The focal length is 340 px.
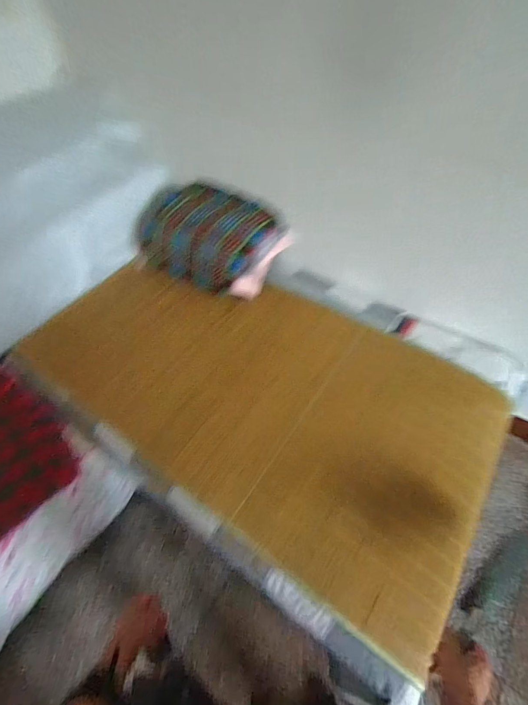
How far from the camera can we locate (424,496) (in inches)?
34.53

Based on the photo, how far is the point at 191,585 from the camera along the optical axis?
1.17 m

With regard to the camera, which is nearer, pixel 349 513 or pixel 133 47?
pixel 349 513

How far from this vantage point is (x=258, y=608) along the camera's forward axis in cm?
113.1

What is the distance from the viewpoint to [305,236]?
1.36 metres

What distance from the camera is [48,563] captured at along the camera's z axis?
1031mm

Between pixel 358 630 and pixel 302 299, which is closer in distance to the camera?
pixel 358 630

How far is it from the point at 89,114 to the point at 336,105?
0.97 meters

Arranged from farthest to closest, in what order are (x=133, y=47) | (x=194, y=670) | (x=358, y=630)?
1. (x=133, y=47)
2. (x=194, y=670)
3. (x=358, y=630)

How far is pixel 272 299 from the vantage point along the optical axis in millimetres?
1341

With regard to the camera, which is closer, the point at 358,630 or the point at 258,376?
the point at 358,630

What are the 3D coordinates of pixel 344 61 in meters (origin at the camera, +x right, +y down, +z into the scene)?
(0.302, -1.099, 1.241)

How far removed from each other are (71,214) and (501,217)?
5.112 ft

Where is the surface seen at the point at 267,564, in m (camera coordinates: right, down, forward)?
(0.006, 0.492, 0.830)

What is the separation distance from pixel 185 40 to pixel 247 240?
78.0cm

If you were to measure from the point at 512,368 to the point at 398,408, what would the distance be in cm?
44.2

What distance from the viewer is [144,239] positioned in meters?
1.39

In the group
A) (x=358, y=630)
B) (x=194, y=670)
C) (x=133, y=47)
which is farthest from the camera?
(x=133, y=47)

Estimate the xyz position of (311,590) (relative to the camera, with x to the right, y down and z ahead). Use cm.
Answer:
(10.3, 52.1, 78.7)

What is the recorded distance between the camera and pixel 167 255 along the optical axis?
136.2 centimetres

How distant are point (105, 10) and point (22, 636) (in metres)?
2.04

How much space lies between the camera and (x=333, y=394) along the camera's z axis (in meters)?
1.07

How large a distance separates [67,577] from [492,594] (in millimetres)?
1346
